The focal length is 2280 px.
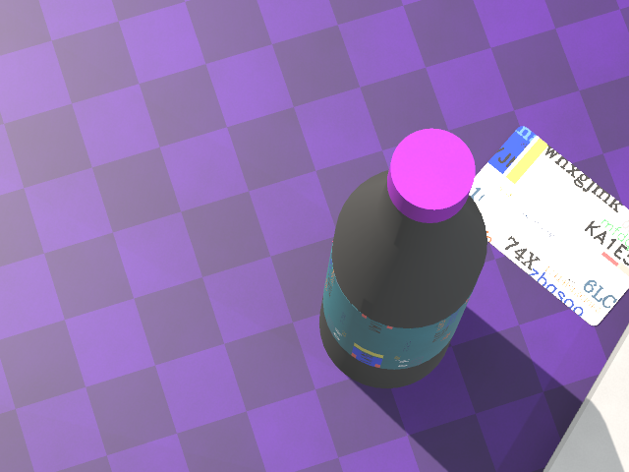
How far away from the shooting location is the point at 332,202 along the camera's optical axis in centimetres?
103.9

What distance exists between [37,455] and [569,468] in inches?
9.19

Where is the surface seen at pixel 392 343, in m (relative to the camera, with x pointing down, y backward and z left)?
(0.044, -0.932, -0.032)

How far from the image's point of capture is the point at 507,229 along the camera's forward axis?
1.038m

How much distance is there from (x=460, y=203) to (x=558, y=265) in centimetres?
24.0

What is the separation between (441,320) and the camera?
2.973 ft

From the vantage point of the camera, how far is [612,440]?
39.44 inches

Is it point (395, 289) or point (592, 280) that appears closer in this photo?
point (395, 289)

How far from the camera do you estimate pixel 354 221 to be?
2.866 feet

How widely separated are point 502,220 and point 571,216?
32 millimetres

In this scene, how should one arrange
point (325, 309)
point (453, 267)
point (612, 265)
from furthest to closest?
point (612, 265) → point (325, 309) → point (453, 267)

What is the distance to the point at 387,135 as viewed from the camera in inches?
41.28

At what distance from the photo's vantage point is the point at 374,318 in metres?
0.902

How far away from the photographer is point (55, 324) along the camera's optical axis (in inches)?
40.06

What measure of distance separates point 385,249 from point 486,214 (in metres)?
0.191

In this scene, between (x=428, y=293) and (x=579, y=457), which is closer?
(x=428, y=293)

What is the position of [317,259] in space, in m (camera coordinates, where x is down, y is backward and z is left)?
(0.010, -1.031, -0.002)
